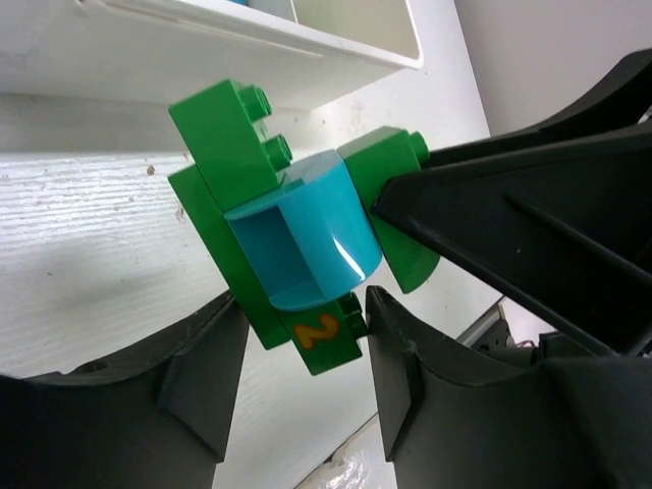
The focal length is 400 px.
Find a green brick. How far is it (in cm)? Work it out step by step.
Location: (214, 229)
Edge pixels: (180, 171), (278, 345)
Size in the image = sqrt((278 - 180)^2 + (345 - 171)^2) = 200 px
Physical size: about 6.2 cm
Distance from the camera = focal length * physical size / size in the image = 400 * 6.2 / 200 = 12.4 cm
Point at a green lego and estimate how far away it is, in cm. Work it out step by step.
Location: (216, 119)
Edge pixels: (209, 88), (262, 194)
Size in the image = sqrt((262 - 209)^2 + (194 - 88)^2) = 119 px
Physical size: about 3.0 cm
Distance from the camera = focal length * physical size / size in the image = 400 * 3.0 / 119 = 10.1 cm
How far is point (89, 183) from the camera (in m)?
0.194
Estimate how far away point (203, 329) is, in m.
0.098
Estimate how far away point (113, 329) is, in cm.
19.0
